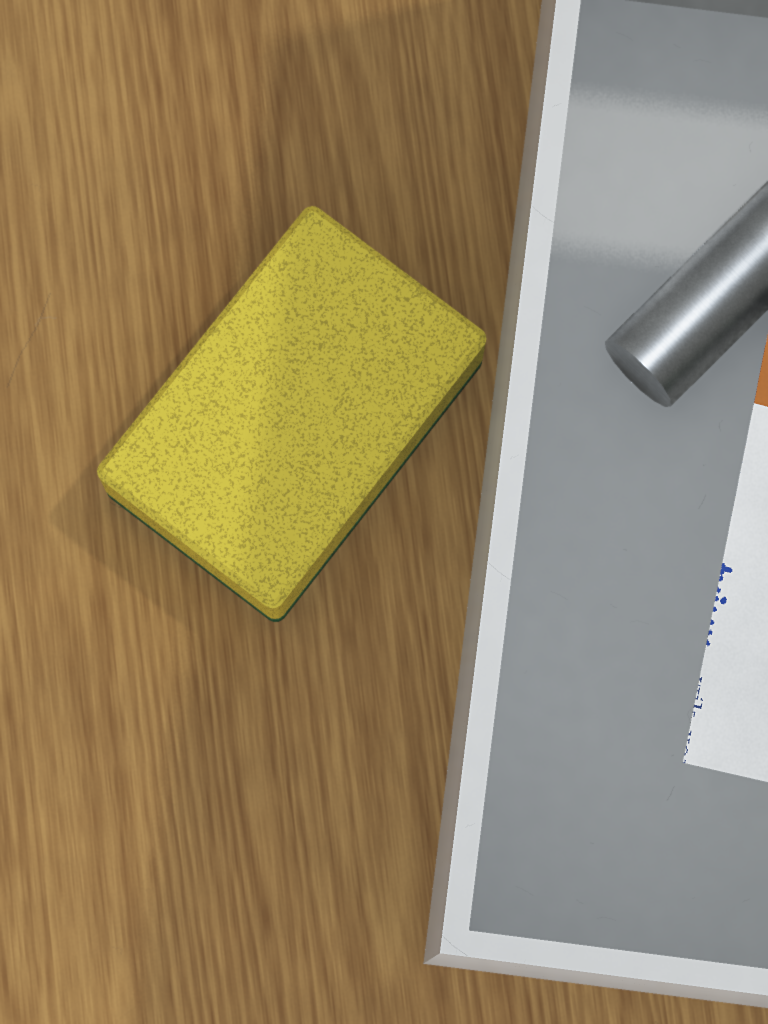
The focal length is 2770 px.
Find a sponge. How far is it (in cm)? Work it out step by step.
Pixel: (293, 413)
Edges: (182, 553), (403, 271)
Apparent span = √((403 - 182)² + (553 - 271)²) = 358 px
Actual span ≈ 10.3 cm
Distance from the camera = focal length × actual span / apparent span = 2770 × 10.3 / 358 = 79.7 cm
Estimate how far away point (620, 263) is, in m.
0.83
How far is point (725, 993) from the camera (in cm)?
66.4
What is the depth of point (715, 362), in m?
0.82
